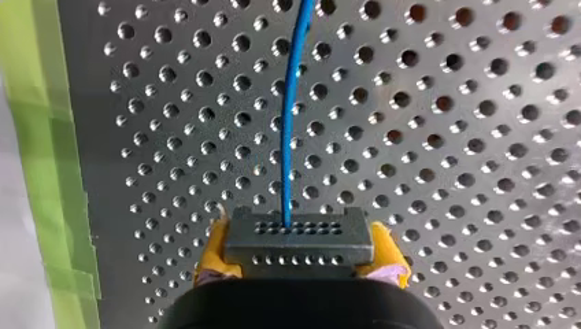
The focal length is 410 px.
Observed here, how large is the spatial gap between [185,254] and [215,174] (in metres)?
0.069

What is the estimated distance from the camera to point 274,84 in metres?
0.212

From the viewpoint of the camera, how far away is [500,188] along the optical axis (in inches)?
8.63

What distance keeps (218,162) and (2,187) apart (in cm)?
15.7

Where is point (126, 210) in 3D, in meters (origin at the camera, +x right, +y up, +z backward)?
(-0.106, -0.022, -0.265)

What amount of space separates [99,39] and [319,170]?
0.134 meters

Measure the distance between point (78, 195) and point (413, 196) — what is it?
207 millimetres

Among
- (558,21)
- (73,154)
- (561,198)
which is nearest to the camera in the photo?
(558,21)

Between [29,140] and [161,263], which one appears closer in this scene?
[29,140]

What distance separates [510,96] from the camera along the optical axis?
0.642 feet

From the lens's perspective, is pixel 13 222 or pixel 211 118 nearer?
pixel 211 118

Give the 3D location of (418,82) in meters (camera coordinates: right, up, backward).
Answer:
(0.061, 0.045, -0.199)

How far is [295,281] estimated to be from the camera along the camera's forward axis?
8.3 centimetres

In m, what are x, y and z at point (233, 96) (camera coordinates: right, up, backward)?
(-0.031, 0.042, -0.216)

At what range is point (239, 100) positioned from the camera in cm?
21.7

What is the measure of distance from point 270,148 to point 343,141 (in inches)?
1.59

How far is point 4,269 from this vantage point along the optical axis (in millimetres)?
319

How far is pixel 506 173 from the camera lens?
0.700 ft

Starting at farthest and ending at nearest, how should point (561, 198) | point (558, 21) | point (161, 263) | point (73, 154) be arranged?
point (161, 263) → point (73, 154) → point (561, 198) → point (558, 21)

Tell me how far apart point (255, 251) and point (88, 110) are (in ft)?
0.559

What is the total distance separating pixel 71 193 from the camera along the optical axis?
26.6 centimetres

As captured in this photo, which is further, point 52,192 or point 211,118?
point 52,192

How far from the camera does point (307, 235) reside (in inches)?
4.61
